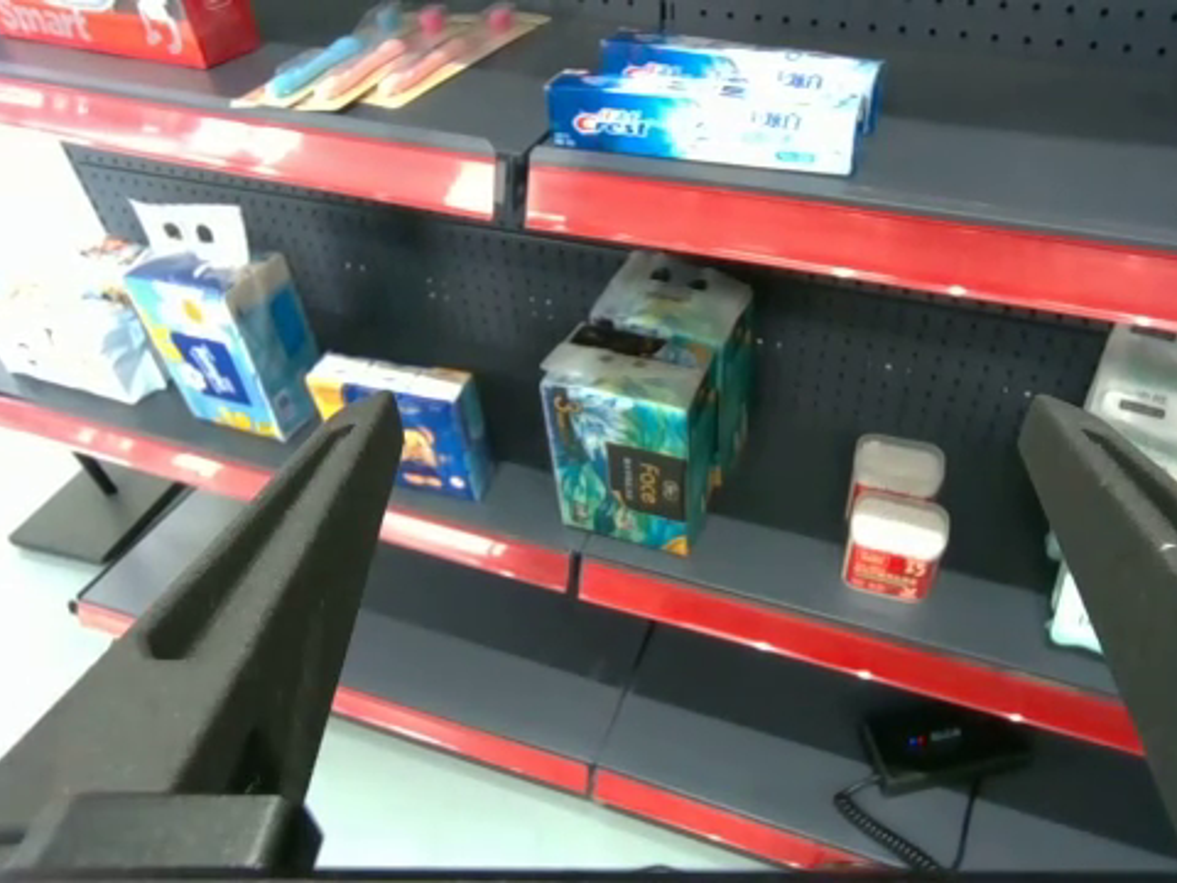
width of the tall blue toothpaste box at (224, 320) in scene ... 15 cm
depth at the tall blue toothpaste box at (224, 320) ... 76 cm
